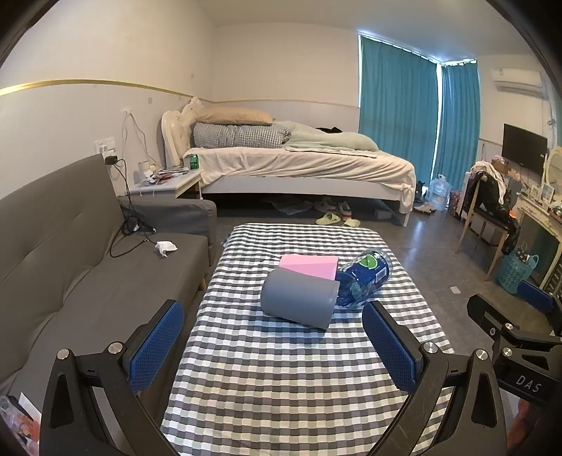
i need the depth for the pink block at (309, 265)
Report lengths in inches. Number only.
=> 13.4
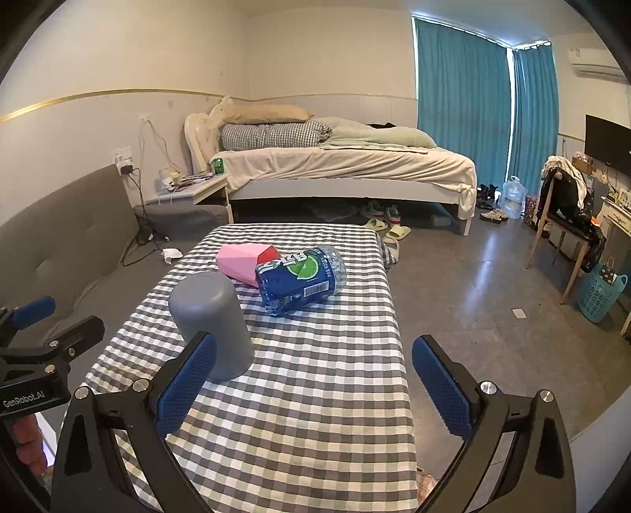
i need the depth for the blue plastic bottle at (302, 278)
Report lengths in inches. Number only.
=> 11.8
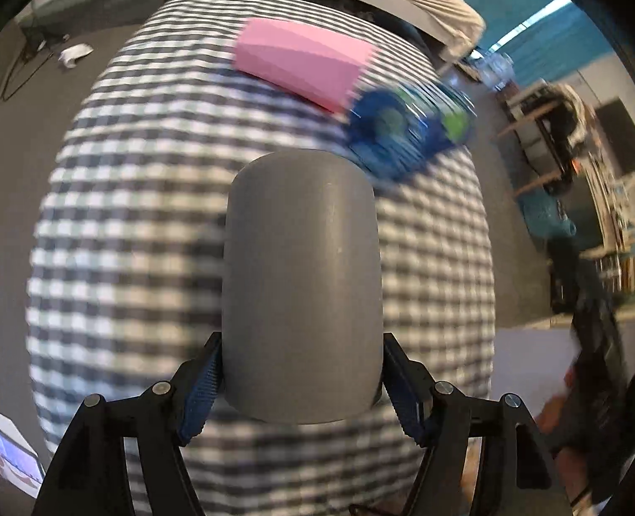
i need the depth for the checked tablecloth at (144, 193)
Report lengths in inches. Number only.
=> 4.9
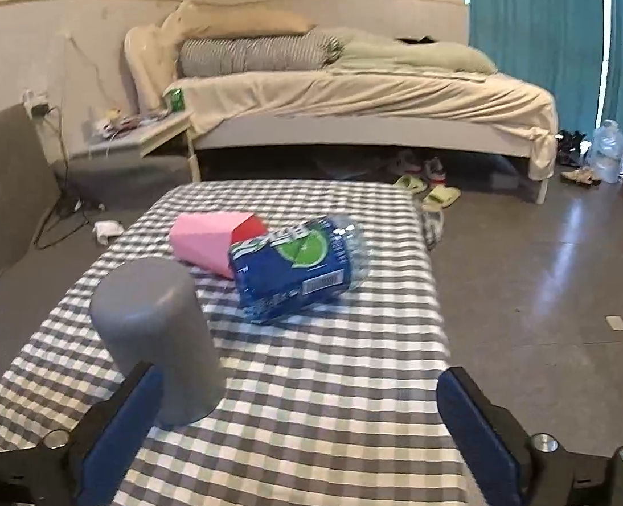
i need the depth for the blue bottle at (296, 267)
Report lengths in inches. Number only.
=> 10.8
